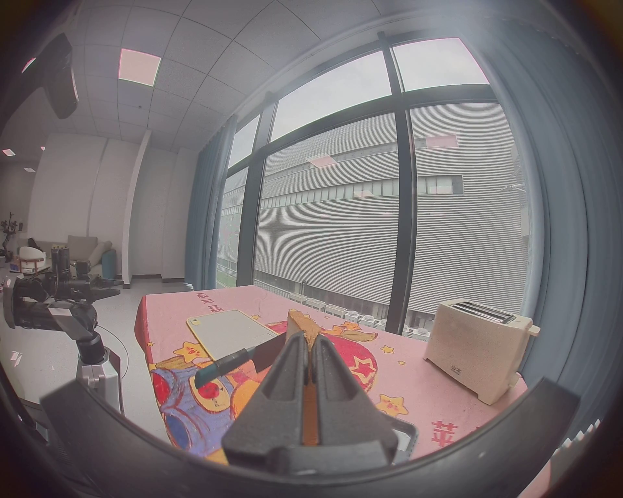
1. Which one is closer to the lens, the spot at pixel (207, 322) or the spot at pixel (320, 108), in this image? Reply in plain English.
In the comparison between the spot at pixel (207, 322) and the spot at pixel (320, 108), the closer to the camera is the spot at pixel (207, 322).
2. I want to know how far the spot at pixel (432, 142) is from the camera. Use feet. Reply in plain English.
The depth of the spot at pixel (432, 142) is 2.3 feet.
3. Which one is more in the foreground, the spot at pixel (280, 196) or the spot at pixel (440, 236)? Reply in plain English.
Comparing how far the spot at pixel (280, 196) and the spot at pixel (440, 236) are from the camera, the nearer is the spot at pixel (440, 236).
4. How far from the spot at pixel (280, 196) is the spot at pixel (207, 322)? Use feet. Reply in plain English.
The actual distance between the spot at pixel (207, 322) and the spot at pixel (280, 196) is close to 4.2 feet.
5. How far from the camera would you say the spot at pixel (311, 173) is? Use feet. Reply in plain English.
The camera depth at the spot at pixel (311, 173) is 4.2 feet.
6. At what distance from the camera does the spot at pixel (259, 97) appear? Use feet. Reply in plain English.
Looking through the camera, the spot at pixel (259, 97) is about 5.6 feet away.
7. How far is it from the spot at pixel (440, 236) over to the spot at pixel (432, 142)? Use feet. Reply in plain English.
The actual distance between the spot at pixel (440, 236) and the spot at pixel (432, 142) is close to 1.7 feet.
